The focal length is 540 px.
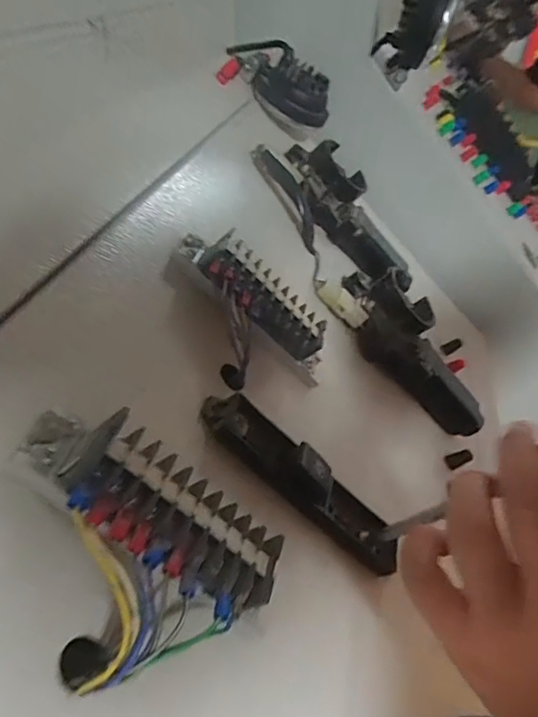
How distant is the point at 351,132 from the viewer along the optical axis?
23.04 inches

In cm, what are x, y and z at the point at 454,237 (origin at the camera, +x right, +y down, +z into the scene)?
(23.0, -15.0, 66.4)

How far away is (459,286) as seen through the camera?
26.65 inches

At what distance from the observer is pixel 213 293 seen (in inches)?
12.24

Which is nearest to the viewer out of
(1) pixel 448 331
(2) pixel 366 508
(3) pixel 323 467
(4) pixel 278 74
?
(3) pixel 323 467

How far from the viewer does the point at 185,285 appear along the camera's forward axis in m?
0.305

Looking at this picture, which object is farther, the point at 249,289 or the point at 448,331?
the point at 448,331

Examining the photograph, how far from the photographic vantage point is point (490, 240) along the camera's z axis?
68.8cm

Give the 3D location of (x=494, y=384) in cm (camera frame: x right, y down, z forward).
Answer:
(28.6, 3.3, 68.0)

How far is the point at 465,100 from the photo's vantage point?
2.709 ft

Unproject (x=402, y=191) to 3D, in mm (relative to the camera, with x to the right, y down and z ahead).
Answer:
(155, -194, 622)

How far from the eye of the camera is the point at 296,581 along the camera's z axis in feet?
0.845

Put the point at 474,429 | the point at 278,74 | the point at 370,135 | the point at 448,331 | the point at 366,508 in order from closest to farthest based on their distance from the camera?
1. the point at 366,508
2. the point at 474,429
3. the point at 278,74
4. the point at 370,135
5. the point at 448,331

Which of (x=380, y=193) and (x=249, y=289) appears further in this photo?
(x=380, y=193)

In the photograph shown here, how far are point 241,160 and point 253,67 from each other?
14.9 centimetres

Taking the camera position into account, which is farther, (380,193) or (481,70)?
(481,70)

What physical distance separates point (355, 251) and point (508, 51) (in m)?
1.283

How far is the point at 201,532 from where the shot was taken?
0.645 feet

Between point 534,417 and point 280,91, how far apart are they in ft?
1.608

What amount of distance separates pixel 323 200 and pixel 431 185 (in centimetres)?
21.7

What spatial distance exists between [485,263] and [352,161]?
0.224 m

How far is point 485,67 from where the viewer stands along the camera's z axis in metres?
1.459

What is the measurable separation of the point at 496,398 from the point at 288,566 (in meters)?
0.503
